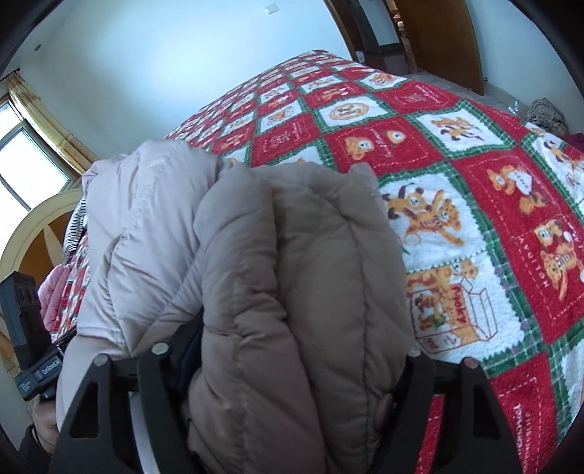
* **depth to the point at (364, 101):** 23.7 cm
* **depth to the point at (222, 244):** 8.2 cm
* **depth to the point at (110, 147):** 167.7 cm
